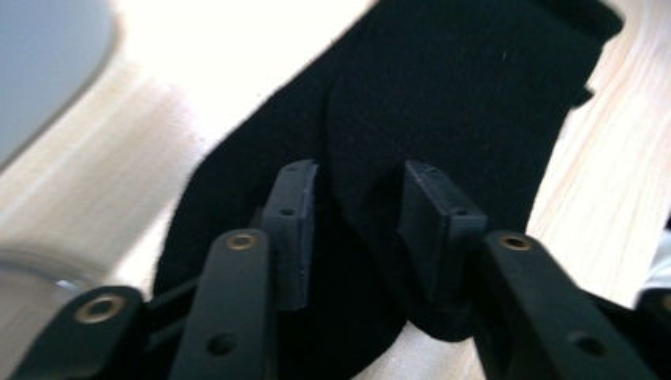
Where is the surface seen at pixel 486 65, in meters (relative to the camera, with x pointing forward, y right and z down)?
(0.124, 0.055, -0.045)

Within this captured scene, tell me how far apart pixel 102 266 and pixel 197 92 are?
0.063 metres

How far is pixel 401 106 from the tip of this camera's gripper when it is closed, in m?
0.032

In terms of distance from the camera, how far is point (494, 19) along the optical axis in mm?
132

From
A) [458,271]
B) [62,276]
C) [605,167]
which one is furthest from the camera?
[605,167]

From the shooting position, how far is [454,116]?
0.116 m

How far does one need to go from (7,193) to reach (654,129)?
0.248m

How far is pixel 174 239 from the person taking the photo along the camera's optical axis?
0.096m

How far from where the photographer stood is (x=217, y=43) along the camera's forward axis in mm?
123

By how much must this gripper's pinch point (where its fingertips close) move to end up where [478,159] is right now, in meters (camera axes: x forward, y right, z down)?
(0.002, 0.038, -0.012)

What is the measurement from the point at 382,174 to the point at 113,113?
0.089m

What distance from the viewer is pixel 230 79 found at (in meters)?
0.121

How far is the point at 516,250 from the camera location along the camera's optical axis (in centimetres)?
6.7

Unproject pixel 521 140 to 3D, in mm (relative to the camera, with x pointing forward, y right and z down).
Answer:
(120, 65, -18)

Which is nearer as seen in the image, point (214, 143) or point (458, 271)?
point (458, 271)

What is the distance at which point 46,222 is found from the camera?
0.330ft

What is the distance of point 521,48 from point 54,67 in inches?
6.33

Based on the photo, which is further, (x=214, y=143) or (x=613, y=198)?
(x=613, y=198)

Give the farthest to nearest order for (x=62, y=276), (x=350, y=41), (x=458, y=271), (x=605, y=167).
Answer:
(x=605, y=167) > (x=350, y=41) > (x=62, y=276) > (x=458, y=271)

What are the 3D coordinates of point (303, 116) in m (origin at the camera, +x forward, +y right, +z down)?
(0.109, -0.010, -0.023)

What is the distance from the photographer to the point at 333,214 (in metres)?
0.104

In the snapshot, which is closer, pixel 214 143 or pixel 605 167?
pixel 214 143

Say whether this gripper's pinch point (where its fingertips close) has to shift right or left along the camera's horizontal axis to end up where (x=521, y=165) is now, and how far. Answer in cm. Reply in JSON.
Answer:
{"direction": "right", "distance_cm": 5.4}

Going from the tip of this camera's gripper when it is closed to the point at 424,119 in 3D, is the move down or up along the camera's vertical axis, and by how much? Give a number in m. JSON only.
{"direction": "up", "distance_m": 0.025}

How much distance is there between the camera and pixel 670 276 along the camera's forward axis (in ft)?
0.450

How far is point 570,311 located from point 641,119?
153 millimetres

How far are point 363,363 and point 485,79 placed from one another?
10.3 cm
